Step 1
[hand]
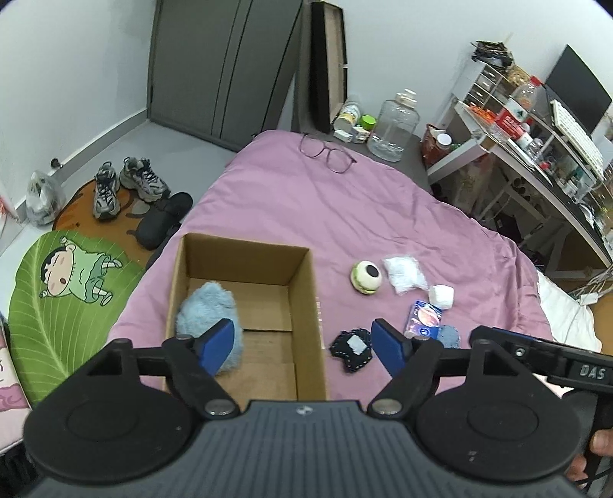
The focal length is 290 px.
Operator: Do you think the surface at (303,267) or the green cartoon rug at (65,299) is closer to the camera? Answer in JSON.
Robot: {"result": "surface at (303,267)"}
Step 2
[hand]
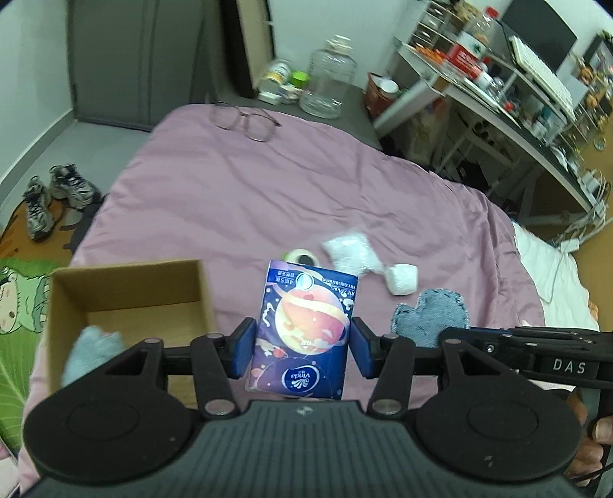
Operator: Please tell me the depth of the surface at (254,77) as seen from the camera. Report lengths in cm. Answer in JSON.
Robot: {"result_cm": 65.1}
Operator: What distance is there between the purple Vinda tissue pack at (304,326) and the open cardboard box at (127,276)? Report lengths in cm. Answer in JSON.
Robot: {"result_cm": 18.6}
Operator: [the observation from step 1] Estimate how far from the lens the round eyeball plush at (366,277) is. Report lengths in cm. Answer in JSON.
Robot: {"result_cm": 44.8}
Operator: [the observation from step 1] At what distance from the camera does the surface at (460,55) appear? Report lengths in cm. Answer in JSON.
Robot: {"result_cm": 76.3}
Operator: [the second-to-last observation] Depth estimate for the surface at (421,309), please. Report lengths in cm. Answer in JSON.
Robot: {"result_cm": 43.5}
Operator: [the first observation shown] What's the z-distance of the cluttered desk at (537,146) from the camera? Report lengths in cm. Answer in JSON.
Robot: {"result_cm": 68.3}
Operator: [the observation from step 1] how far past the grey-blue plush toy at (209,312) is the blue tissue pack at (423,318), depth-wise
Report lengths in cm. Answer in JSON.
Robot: {"result_cm": 14.3}
